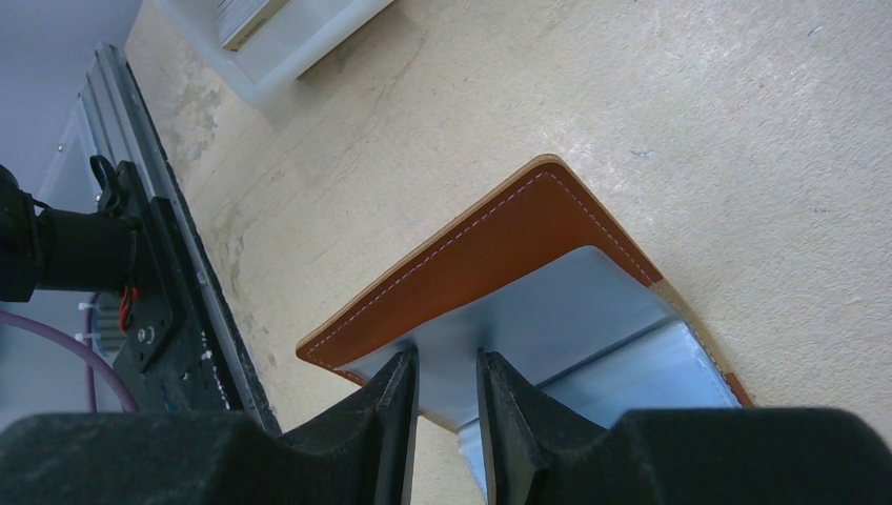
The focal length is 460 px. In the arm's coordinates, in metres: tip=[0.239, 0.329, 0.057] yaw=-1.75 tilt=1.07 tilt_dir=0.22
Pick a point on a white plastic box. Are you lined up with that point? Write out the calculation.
White plastic box: at (313, 23)
Going straight down, the gripper lands at: (448, 339)
Error right in the image ≈ -0.106 m
Error up in the image ≈ 0.167 m
Image right, in the arm's axes = (cos(yaw), sin(yaw)) = (cos(-1.75), sin(-1.75)) = (-0.178, -0.984)
Image up, in the arm's axes = (-sin(yaw), cos(yaw)) = (0.984, -0.178)
Move = error right × image right + error up × image up = -0.106 × (-0.178, -0.984) + 0.167 × (0.984, -0.178) = (0.183, 0.075) m
Goal = tip + move = (0.239, 0.329) + (0.183, 0.075) = (0.422, 0.404) m
Length of the move = √(0.183² + 0.075²) = 0.198 m
Lined up (within 0.02 m)? 0.198 ≥ 0.02, so no
